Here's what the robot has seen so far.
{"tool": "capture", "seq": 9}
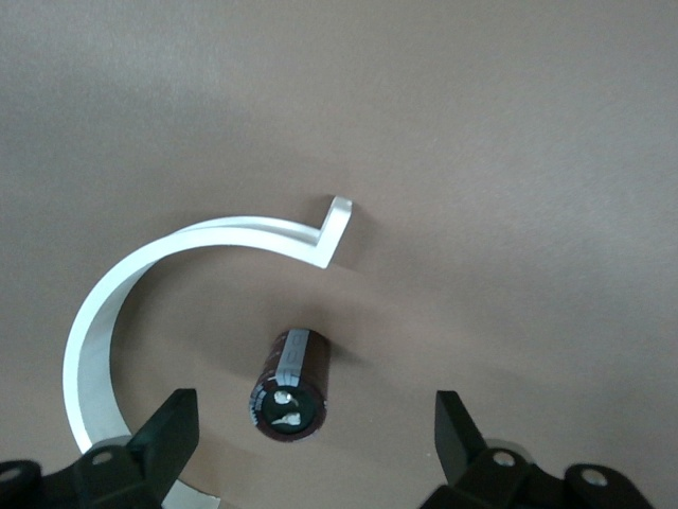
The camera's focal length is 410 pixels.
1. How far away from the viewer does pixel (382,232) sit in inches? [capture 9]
7.2 inches
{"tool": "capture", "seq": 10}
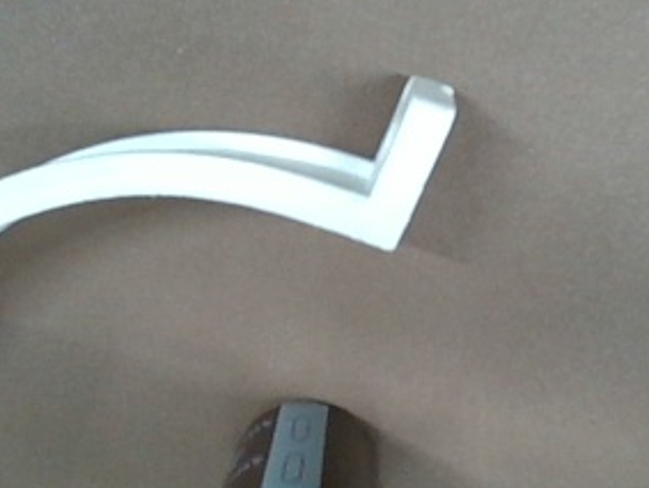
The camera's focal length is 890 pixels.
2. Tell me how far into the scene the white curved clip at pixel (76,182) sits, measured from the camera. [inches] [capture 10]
5.7 inches
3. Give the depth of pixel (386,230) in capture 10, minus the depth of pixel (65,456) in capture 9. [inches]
-2.8 inches
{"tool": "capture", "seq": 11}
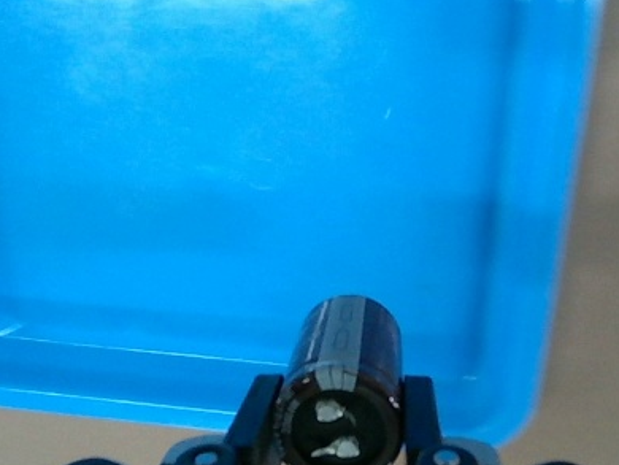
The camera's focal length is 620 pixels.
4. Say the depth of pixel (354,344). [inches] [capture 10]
6.7 inches
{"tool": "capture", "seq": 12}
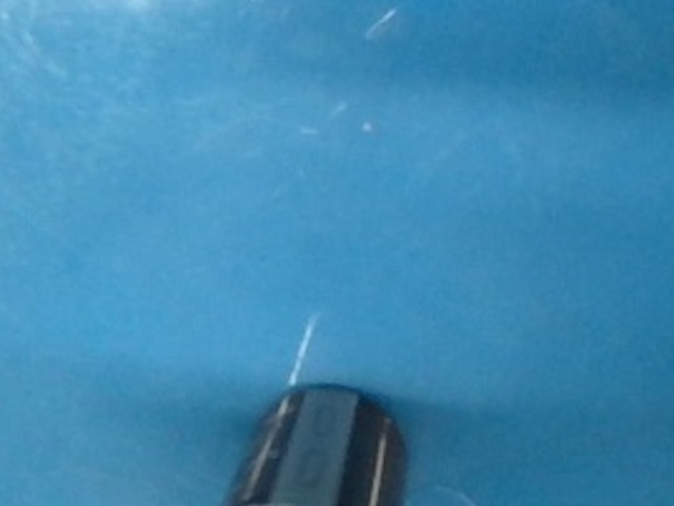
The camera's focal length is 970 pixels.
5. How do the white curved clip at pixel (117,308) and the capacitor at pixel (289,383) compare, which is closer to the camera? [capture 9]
The capacitor
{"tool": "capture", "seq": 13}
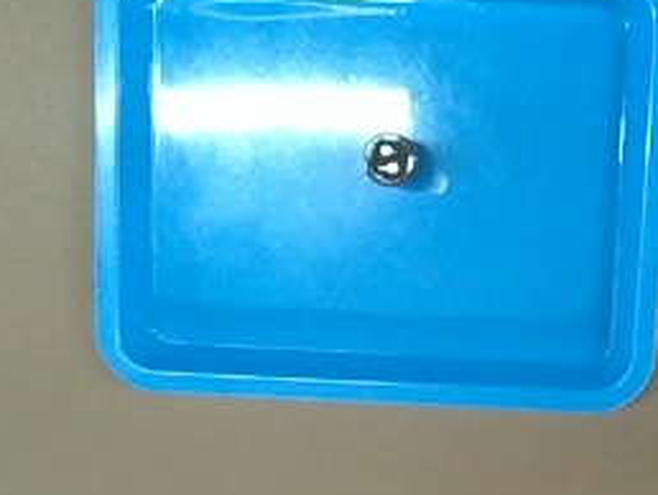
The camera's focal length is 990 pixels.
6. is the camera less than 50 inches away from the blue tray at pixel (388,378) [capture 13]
Yes
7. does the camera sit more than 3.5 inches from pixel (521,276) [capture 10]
Yes
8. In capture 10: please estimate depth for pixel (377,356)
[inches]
6.7 inches
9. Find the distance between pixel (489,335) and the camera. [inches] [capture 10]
6.5 inches
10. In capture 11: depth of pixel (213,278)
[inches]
13.0 inches
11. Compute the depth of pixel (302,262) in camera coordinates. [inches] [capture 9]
7.3 inches
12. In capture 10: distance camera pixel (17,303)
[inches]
6.8 inches
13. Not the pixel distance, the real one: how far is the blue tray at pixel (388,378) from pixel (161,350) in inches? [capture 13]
5.6 inches
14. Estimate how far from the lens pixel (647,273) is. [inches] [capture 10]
6.3 inches
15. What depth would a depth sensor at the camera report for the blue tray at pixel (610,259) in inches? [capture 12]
6.6 inches
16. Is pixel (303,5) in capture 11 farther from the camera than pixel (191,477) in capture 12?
Yes
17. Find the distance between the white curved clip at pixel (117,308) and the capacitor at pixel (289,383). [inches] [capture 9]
3.7 inches
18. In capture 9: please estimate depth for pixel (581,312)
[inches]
7.4 inches
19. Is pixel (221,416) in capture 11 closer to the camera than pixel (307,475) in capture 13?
Yes
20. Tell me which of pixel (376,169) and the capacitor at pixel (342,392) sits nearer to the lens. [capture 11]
The capacitor at pixel (342,392)
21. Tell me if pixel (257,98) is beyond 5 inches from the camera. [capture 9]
Yes
